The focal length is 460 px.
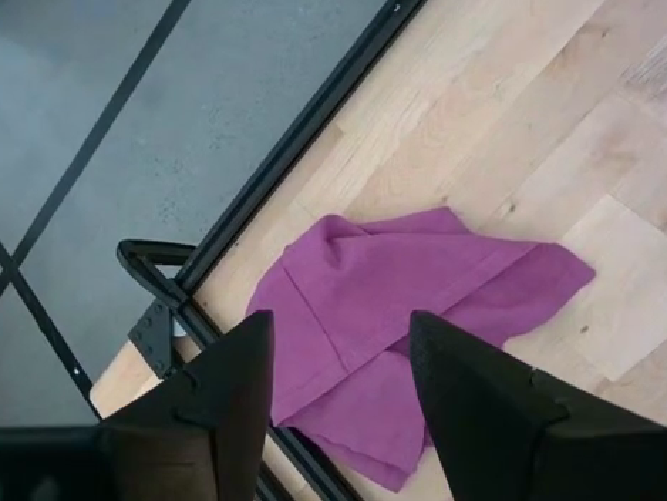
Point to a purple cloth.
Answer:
(401, 343)

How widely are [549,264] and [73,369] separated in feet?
5.870

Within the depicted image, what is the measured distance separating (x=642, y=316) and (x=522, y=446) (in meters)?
0.328

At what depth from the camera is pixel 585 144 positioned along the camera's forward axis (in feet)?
1.141

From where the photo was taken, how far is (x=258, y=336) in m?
0.088

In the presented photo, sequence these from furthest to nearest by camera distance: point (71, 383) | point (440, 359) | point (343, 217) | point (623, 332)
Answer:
point (71, 383)
point (343, 217)
point (623, 332)
point (440, 359)

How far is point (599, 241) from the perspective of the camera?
0.342 meters

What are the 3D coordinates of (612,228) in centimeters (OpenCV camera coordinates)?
(19.8, -1.6, 34.0)

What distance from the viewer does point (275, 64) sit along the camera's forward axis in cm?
138.7

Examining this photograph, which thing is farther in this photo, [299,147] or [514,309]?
[299,147]

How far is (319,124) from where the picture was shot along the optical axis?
0.411m

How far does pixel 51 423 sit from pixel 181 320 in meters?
1.663

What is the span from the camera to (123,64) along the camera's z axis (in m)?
1.626

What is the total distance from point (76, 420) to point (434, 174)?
5.819 feet

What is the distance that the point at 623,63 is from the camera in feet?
1.120

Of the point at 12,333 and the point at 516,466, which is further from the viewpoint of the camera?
the point at 12,333

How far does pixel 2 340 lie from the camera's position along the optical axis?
1.810m

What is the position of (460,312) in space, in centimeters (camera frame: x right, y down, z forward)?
(9.4, 4.7, 35.2)
